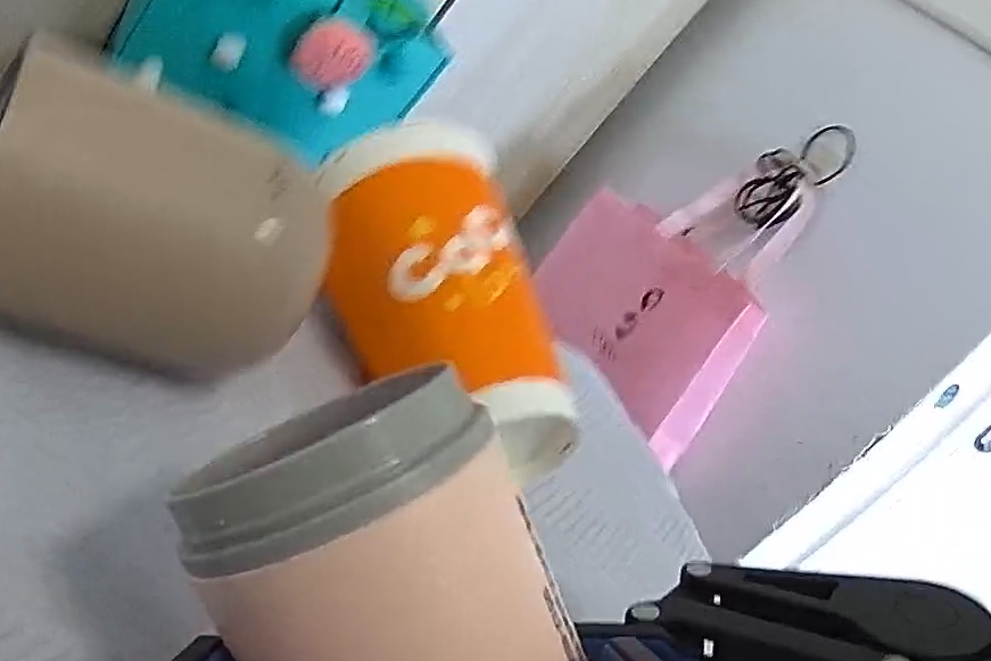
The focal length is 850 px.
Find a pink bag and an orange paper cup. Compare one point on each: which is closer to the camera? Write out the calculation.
Pink bag: pixel (649, 294), depth ≈ 101.6 cm
Orange paper cup: pixel (428, 278), depth ≈ 29.2 cm
Depths: 29.2 < 101.6
Closer: orange paper cup
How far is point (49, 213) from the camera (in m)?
0.181
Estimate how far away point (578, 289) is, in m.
1.069
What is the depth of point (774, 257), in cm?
93.9
